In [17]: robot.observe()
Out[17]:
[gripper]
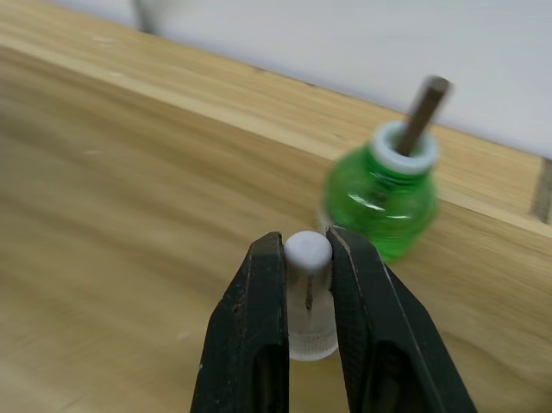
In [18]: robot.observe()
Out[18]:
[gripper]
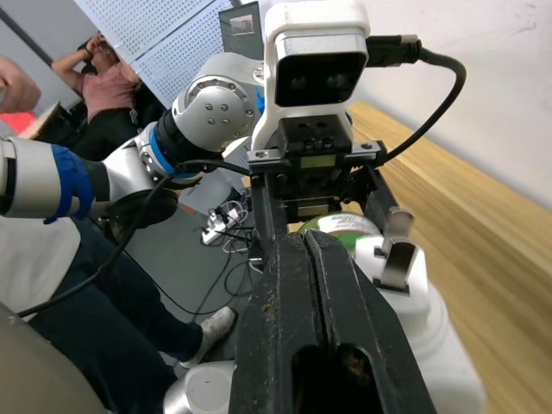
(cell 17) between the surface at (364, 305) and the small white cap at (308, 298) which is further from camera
Farther: the small white cap at (308, 298)
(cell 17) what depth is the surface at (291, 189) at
18.7 cm.
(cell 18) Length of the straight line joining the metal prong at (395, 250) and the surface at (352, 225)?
Estimated: 4.4 cm.
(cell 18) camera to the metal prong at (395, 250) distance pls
Approximately 10.5 cm.
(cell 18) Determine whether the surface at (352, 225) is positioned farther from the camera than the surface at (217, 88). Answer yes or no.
No
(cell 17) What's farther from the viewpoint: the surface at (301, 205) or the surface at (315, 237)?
The surface at (301, 205), by depth.
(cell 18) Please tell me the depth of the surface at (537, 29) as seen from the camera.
Its depth is about 30.6 cm.
